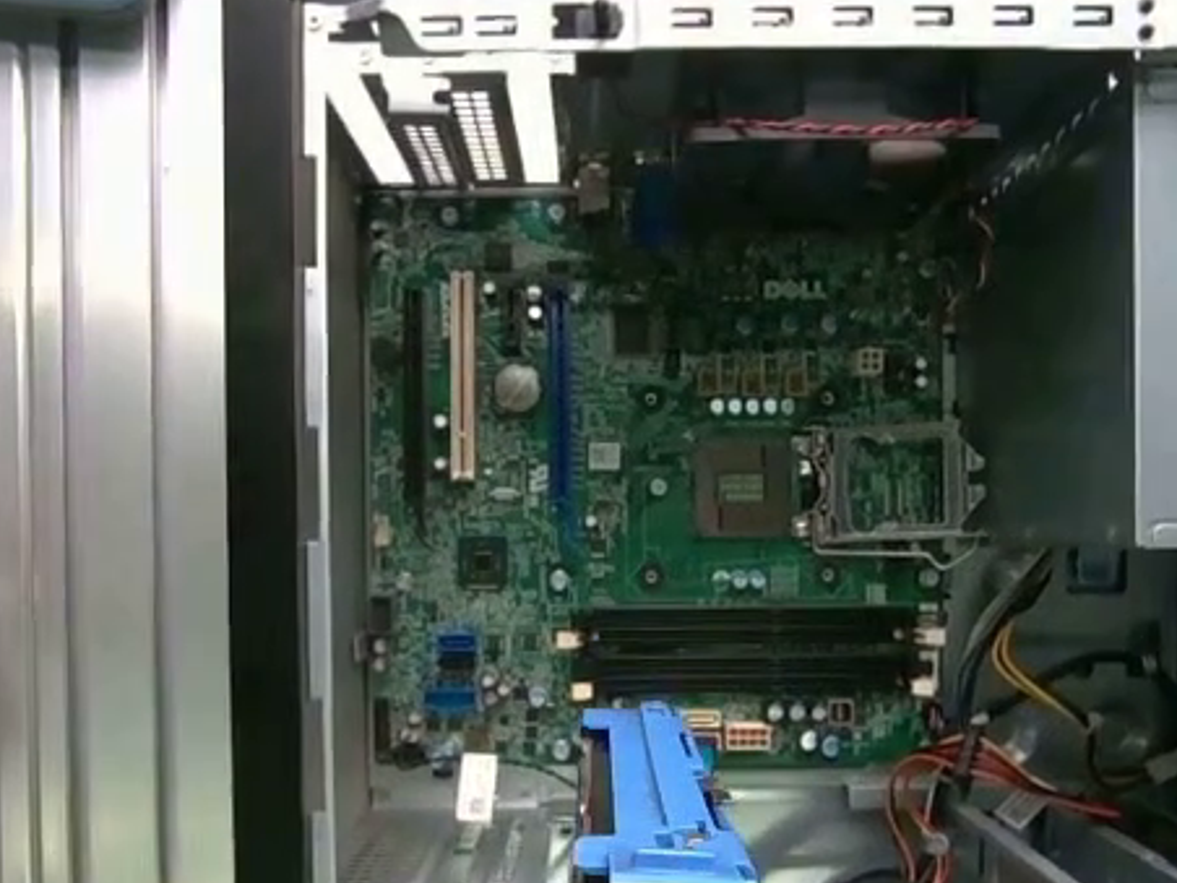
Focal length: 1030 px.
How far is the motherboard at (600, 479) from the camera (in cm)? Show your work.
Actual size ≈ 24.5 cm
Edges: (371, 482), (967, 475)
Apparent size = √((967 - 371)² + (482 - 475)²) = 596 px
Distance from the camera = focal length × actual size / apparent size = 1030 × 24.5 / 596 = 42.3 cm
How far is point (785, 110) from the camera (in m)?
0.293
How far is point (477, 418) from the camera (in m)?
0.431
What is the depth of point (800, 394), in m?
0.429
